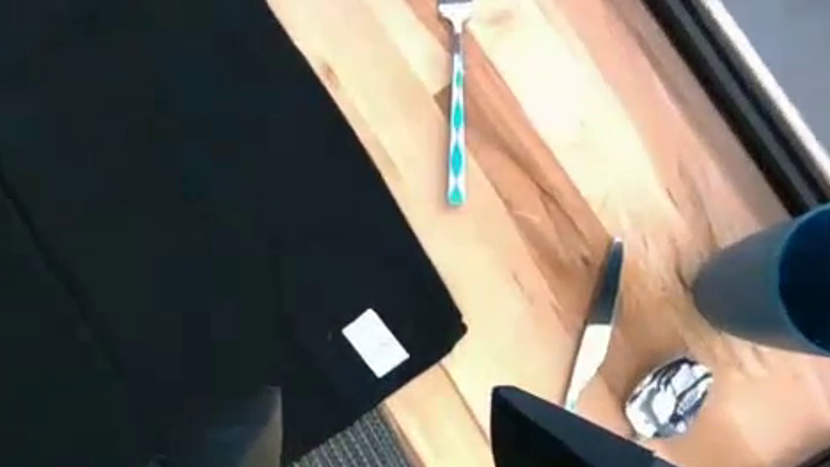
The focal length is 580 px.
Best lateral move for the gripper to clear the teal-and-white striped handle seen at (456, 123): left.
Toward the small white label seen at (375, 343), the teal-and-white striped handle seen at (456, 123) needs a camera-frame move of 5.4 centimetres left, 14.7 centimetres down and 0.5 centimetres forward.
